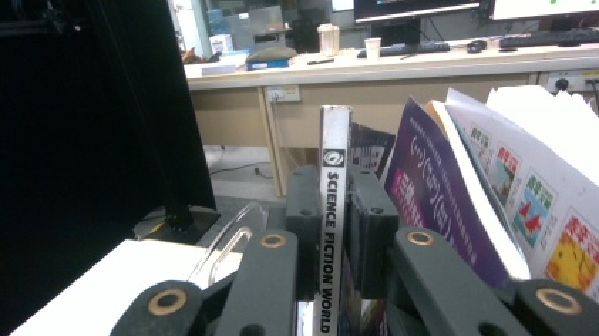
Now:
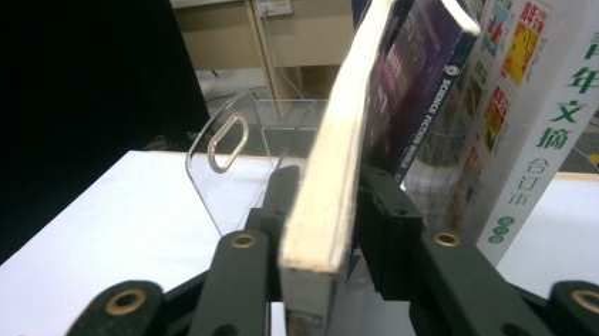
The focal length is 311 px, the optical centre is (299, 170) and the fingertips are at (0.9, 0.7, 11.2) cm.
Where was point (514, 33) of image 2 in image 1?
[558, 239]
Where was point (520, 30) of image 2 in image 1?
[566, 241]
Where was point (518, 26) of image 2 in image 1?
[564, 235]
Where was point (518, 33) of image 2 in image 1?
[565, 243]
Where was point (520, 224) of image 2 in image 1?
out of view
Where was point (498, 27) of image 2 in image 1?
[535, 219]
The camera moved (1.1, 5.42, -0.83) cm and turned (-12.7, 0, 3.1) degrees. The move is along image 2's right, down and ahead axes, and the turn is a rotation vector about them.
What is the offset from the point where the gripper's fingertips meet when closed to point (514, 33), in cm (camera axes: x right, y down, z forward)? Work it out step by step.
Same point in image 1: (558, 239)
Lens distortion: small
Without the rotation = (558, 239) rotated by (12.7, 0, -3.1) degrees = (555, 155)
Parallax in y = 155 − 33 = 122 px
Pixels from centre = 155 − 170 = -15 px
Depth = (focal length × move down − pixels from centre × move ahead) ÷ parallax = (311 × 5.42 − (-15) × (-0.83)) ÷ 122 = (1685.62 − 12.45) ÷ 122 = 1673.17 ÷ 122 = 13.7 cm
Right of the camera = (x − centre x) × depth ÷ focal length = (514 − 299) × 13.7 ÷ 311 = 9.5 cm
Down from the camera = (y − centre y) × depth ÷ focal length = (33 − 170) × 13.7 ÷ 311 = -6.0 cm
From the fingertips = (right, down, depth) − fingertips = (9.5, -6.0, 13.7) − (0.9, 0.7, 11.2) = (8.6, -6.7, 2.5) cm
Between the fingers? no
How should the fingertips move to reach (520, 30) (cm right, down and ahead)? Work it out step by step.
Same point in image 1: (566, 241)
Lens distortion: small
Without the rotation = (566, 241) rotated by (12.7, 0, -3.1) degrees = (562, 157)
Parallax in y = 157 − 30 = 127 px
Pixels from centre = 157 − 170 = -13 px
Depth = (focal length × move down − pixels from centre × move ahead) ÷ parallax = (311 × 5.42 − (-13) × (-0.83)) ÷ 127 = (1685.62 − 10.79) ÷ 127 = 1674.83 ÷ 127 = 13.2 cm
Right of the camera = (x − centre x) × depth ÷ focal length = (520 − 299) × 13.2 ÷ 311 = 9.4 cm
Down from the camera = (y − centre y) × depth ÷ focal length = (30 − 170) × 13.2 ÷ 311 = -5.9 cm
From the fingertips = (right, down, depth) − fingertips = (9.4, -5.9, 13.2) − (0.9, 0.7, 11.2) = (8.5, -6.6, 2.0) cm
Between the fingers? no
